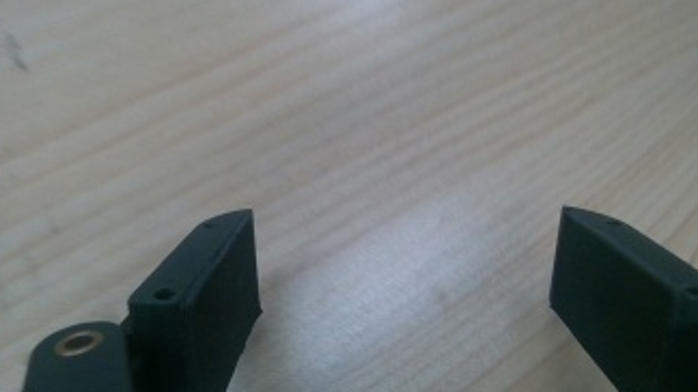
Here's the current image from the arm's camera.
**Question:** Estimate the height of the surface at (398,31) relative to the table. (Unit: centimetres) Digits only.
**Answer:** 0.0

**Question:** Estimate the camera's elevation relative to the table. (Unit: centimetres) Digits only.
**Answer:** 13.2

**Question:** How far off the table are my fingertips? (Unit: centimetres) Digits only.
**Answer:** 2.5

